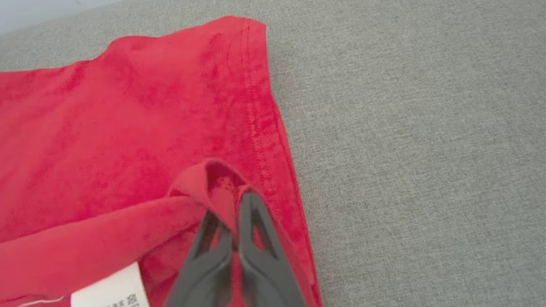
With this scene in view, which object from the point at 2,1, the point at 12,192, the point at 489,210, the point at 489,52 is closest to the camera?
the point at 489,210

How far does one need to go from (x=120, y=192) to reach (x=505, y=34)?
0.281 metres

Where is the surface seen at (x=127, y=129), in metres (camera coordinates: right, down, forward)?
(-0.098, -0.016, 0.233)

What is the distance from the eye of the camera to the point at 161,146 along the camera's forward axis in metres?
0.221

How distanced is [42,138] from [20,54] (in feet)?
0.440

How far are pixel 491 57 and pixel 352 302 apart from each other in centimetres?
18.8

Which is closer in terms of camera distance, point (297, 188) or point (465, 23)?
point (297, 188)

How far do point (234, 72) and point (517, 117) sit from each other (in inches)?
6.87

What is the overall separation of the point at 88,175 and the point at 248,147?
10.4cm

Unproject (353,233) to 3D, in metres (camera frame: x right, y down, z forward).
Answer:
(0.043, 0.043, 0.193)

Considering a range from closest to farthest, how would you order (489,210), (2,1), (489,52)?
1. (489,210)
2. (489,52)
3. (2,1)

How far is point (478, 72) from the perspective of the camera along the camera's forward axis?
0.795 feet

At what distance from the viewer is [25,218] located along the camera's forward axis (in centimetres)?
20.8

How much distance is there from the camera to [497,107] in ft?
0.744

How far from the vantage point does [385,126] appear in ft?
0.734

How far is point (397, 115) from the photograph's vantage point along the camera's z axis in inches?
8.95

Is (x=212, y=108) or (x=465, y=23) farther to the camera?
(x=465, y=23)

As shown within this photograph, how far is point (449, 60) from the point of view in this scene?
9.78 inches

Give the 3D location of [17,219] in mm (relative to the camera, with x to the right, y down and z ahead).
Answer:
(-160, 41, 208)

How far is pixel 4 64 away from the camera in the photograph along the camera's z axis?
1.011 feet

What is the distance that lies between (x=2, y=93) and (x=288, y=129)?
0.228m

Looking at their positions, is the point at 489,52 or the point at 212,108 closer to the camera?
the point at 212,108

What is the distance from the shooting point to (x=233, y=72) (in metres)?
0.230
